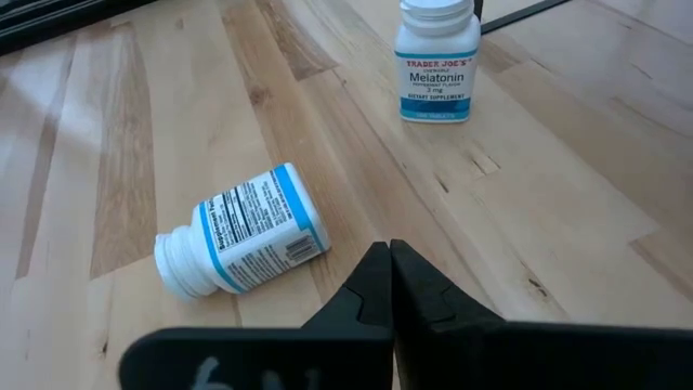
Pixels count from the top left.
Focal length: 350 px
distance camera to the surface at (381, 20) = 34.1 cm
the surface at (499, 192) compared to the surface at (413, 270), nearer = the surface at (413, 270)
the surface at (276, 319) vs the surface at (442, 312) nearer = the surface at (442, 312)
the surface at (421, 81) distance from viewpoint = 22.0 cm
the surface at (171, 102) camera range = 32.2 cm
